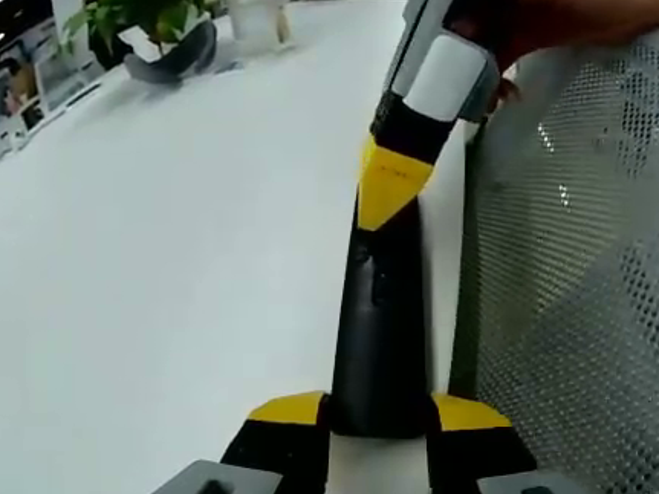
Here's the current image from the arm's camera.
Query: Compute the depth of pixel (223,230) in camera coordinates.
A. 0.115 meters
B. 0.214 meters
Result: B.
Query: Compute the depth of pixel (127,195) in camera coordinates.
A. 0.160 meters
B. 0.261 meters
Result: B.
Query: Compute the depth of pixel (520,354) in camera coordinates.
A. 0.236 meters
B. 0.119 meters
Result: B.
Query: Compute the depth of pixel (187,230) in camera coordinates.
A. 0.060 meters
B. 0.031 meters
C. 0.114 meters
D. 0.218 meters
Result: D.
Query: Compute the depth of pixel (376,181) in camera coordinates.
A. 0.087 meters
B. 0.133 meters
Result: B.
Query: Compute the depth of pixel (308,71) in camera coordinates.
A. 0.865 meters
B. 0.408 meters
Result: B.
